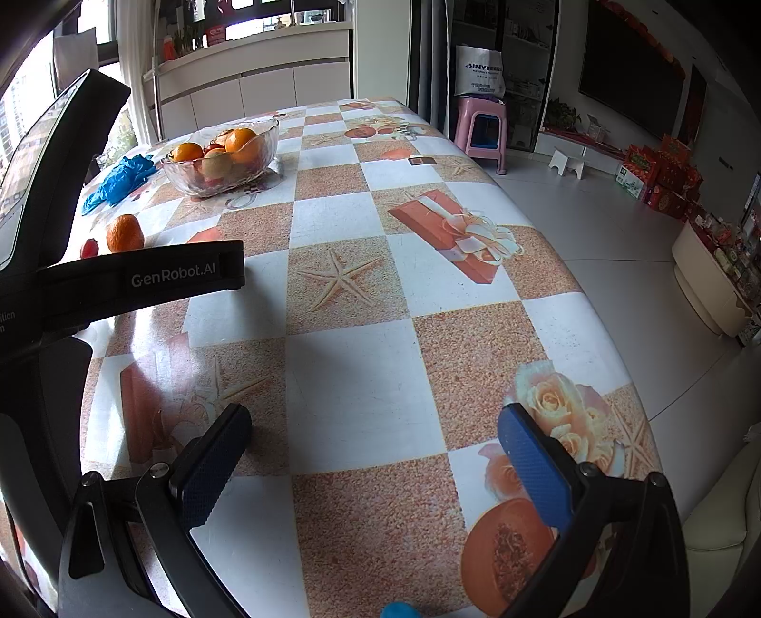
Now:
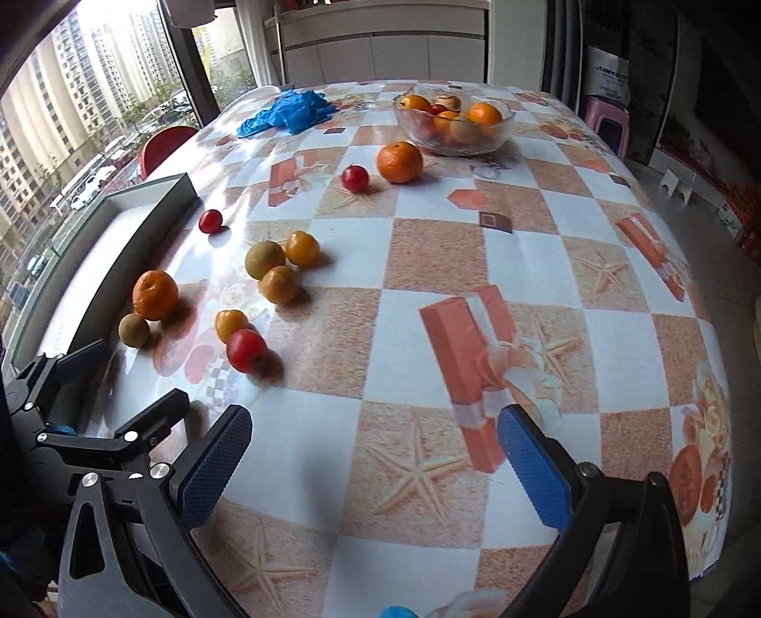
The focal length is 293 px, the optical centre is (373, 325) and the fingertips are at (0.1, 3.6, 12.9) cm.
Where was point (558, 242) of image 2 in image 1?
[283, 259]
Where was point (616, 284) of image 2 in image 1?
[354, 293]
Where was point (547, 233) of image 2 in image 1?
[275, 250]
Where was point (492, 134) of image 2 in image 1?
[246, 159]
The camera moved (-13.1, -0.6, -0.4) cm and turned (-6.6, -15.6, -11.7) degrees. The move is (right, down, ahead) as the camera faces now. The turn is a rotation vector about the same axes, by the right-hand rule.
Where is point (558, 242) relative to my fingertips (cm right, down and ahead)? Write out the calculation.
Match in image 1: (283, 259)
Lens distortion: too large to triangulate
Estimated depth ≈ 17.6 cm
Right of the camera ≈ 13.5 cm
Down from the camera ≈ -6.0 cm
From the fingertips = (right, down, depth) - fingertips = (13.5, -6.0, 17.6) - (0.1, 3.6, 12.9) = (13.4, -9.6, 4.7) cm
Between the fingers? no
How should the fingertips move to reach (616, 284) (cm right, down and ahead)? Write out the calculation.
Match in image 1: (354, 293)
Lens distortion: too large to triangulate
Estimated depth ≈ 15.2 cm
Right of the camera ≈ 17.1 cm
Down from the camera ≈ -2.9 cm
From the fingertips = (right, down, depth) - fingertips = (17.1, -2.9, 15.2) - (0.1, 3.6, 12.9) = (17.0, -6.5, 2.3) cm
Between the fingers? no
